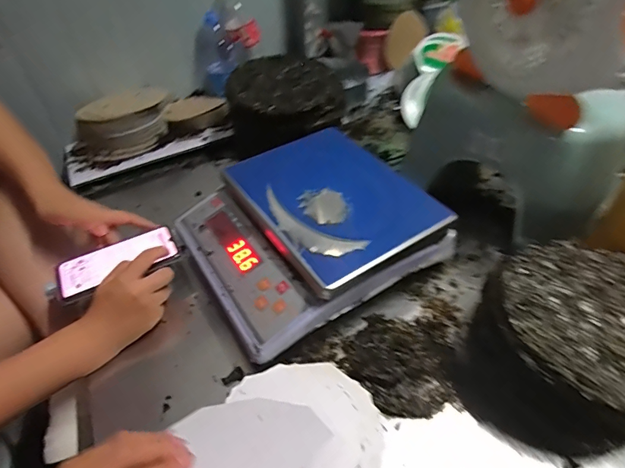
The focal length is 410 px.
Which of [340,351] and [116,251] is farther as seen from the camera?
[116,251]

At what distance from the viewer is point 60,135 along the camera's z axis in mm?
1119

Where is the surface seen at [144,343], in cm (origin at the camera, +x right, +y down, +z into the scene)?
(-22.4, 14.6, 55.3)

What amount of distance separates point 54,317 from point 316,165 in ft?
1.45

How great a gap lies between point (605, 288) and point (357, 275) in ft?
0.89

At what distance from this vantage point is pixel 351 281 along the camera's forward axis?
0.48 meters

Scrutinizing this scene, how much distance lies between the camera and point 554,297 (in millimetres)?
442

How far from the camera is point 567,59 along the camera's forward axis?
47.4 centimetres

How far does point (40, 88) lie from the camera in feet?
2.97

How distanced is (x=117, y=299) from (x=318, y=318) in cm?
24.8

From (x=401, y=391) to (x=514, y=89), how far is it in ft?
1.33

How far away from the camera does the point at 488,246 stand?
633mm

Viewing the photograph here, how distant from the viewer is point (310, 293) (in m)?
0.49

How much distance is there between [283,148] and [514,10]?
0.35 m

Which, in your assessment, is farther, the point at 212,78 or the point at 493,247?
the point at 212,78

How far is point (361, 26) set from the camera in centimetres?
95.7

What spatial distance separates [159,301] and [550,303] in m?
0.47

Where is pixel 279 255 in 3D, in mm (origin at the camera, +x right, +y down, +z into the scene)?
(-43, 28, 539)

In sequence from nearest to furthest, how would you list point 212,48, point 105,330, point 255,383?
1. point 255,383
2. point 105,330
3. point 212,48

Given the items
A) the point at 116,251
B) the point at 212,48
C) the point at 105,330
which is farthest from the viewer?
the point at 212,48

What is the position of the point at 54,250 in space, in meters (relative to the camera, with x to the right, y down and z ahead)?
(-0.397, 0.025, 0.638)

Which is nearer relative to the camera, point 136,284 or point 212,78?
point 136,284

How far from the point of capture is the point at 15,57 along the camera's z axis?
2.543ft
